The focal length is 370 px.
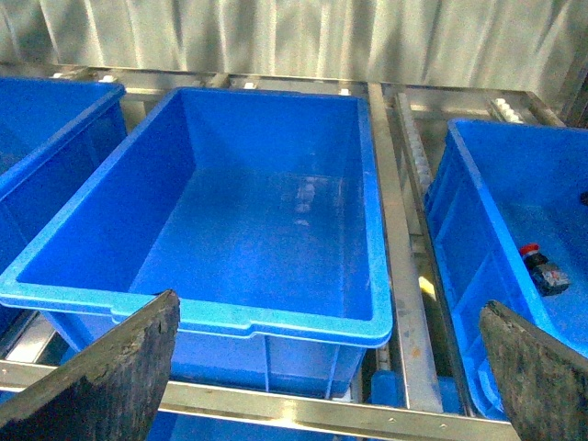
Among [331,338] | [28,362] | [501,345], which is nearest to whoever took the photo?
[501,345]

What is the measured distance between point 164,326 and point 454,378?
0.415 metres

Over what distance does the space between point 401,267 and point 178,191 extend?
417 mm

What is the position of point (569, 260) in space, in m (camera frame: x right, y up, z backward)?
(0.457, -0.056, -0.603)

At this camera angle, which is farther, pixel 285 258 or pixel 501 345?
pixel 285 258

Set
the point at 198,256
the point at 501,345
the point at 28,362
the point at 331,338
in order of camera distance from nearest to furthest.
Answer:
the point at 501,345
the point at 331,338
the point at 28,362
the point at 198,256

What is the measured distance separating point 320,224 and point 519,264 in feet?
1.105

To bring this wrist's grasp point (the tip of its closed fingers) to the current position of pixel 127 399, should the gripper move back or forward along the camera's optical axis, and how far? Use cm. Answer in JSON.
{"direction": "back", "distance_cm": 2.6}

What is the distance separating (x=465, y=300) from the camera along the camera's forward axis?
0.450 m

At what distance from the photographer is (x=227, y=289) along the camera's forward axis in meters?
0.523

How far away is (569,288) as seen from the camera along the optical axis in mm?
554

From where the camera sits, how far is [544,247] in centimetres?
62.7

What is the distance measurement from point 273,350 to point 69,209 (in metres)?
0.263

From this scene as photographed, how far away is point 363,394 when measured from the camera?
40.8 cm

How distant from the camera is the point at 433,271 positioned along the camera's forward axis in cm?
54.2

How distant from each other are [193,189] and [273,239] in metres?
0.212

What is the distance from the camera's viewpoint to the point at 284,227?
63.2 cm

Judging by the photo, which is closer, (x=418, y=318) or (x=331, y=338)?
(x=331, y=338)

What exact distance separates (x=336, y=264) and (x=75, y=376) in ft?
1.689

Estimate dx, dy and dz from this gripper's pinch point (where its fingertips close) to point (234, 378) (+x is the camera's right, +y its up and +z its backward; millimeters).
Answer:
(-73, -144, -297)

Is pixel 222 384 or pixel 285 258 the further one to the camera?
pixel 285 258

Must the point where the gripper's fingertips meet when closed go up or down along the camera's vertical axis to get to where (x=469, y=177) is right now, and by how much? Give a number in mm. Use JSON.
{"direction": "up", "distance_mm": 87}

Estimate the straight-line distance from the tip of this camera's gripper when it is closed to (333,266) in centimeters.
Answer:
46.7

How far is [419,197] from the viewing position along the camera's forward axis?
66.9 centimetres

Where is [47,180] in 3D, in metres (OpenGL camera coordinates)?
(-0.335, 0.063, -0.494)

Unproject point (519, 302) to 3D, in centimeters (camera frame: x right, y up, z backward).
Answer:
(20.7, -6.9, -33.3)

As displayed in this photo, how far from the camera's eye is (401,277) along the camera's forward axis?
50.5 centimetres
